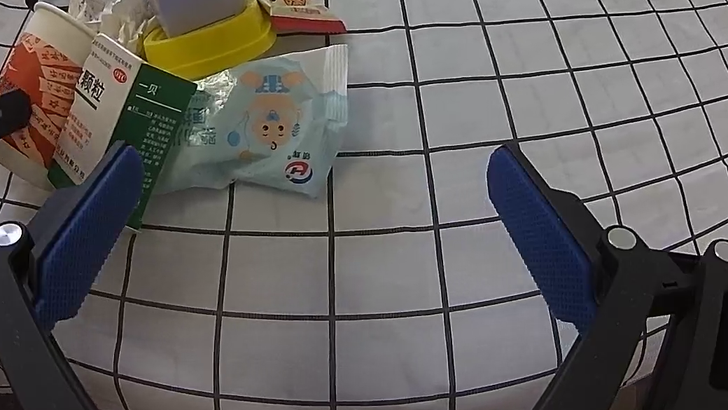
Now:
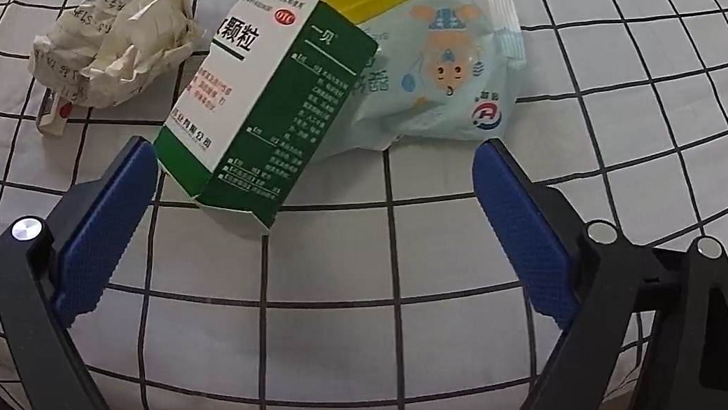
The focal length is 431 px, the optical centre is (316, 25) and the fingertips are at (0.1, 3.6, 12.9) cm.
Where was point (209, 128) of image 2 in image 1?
[81, 163]
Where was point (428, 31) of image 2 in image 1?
[255, 94]
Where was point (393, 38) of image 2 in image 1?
[224, 97]
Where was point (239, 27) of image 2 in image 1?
[91, 80]
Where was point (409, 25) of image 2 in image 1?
[237, 88]
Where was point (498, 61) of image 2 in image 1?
[314, 124]
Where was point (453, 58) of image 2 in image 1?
[277, 118]
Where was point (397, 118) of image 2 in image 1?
[229, 165]
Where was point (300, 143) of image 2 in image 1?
[142, 178]
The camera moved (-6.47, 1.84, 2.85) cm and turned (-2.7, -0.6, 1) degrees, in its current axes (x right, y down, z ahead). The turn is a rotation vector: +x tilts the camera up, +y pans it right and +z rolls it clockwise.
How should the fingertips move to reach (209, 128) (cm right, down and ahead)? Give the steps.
In image 1: (81, 163)
Lens distortion: too large to triangulate
Estimated depth ≈ 13.7 cm
Right of the camera ≈ -3.5 cm
Down from the camera ≈ 3.4 cm
From the fingertips = (right, down, depth) − fingertips = (-3.5, 3.4, 13.7) − (0.1, 3.6, 12.9) = (-3.6, -0.2, 0.8) cm
Would closing now pinch that exact spot? maybe
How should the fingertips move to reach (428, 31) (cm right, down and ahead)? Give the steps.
In image 1: (255, 94)
Lens distortion: small
Corrected for the turn = (255, 94) rotated by (2.7, 0.6, -1) degrees = (261, 74)
Disparity in x = 261 − 428 = -167 px
Pixels from centre = 261 − 316 = -55 px
Depth = (focal length × move right − pixels from centre × move ahead) / disparity = (431 × (-6.47) − (-55) × 2.85) / (-167) = (-2788.57 − (-156.75)) / (-167) = -2631.82 / (-167) = 15.8 cm
Right of the camera = (x − centre x) × depth / focal length = (428 − 316) × 15.8 / 431 = 4.1 cm
Down from the camera = (y − centre y) × depth / focal length = (31 − 25) × 15.8 / 431 = 0.2 cm
From the fingertips = (right, down, depth) − fingertips = (4.1, 0.2, 15.8) − (0.1, 3.6, 12.9) = (4.0, -3.4, 2.9) cm
Would closing now pinch that exact spot? no
